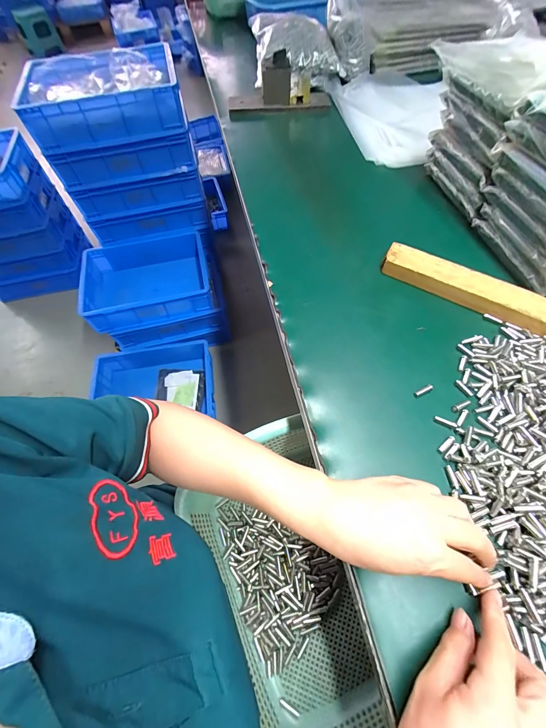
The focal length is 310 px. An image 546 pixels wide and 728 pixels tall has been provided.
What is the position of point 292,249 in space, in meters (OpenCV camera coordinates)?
(0.028, -0.164, 0.451)

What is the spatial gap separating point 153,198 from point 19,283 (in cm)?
78.2

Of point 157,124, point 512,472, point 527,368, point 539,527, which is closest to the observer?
point 539,527

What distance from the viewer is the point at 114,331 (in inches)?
41.33

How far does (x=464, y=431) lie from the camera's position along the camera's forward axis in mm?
314

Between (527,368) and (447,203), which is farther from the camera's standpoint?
(447,203)

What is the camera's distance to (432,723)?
0.612 feet

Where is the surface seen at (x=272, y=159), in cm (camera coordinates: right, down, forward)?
(-0.1, -37.4, 57.5)

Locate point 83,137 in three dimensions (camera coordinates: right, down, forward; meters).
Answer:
(-0.502, -0.600, 0.832)

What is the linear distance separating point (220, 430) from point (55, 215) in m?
1.424

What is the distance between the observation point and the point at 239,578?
37.2 centimetres

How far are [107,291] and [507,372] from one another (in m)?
1.128

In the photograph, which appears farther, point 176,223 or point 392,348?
point 176,223

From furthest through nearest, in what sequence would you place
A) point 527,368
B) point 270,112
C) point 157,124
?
point 157,124
point 270,112
point 527,368

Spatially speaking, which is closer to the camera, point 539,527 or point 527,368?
point 539,527

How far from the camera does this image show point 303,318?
391 millimetres

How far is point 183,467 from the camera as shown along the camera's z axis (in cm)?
28.7

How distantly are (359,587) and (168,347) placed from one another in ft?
3.377

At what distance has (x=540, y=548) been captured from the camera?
256 mm

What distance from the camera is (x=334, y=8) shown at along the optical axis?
0.588 m

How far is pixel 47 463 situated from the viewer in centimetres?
19.0

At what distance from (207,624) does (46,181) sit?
155.6 cm

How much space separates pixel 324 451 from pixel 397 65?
84.5 centimetres
